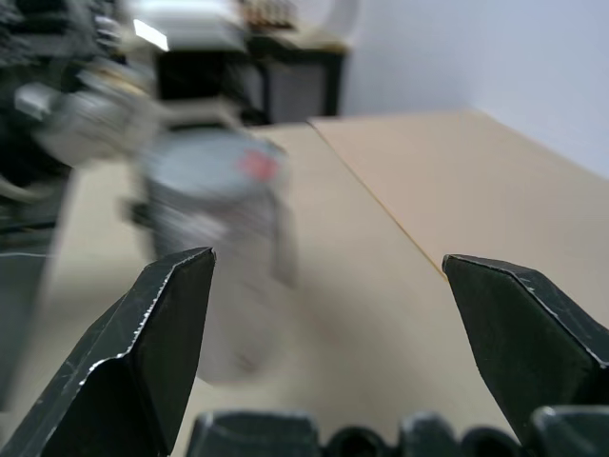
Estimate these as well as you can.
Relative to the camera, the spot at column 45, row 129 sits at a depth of 25.6 centimeters.
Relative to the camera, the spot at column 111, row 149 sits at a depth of 27.8 centimeters.
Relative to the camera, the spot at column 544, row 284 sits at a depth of 7.1 centimeters.
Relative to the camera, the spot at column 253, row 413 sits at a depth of 5.6 centimeters.
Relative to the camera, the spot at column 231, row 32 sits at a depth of 16.2 centimeters.
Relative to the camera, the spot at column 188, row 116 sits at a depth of 19.6 centimeters.
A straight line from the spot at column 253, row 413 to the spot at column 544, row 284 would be 5.8 centimeters long.
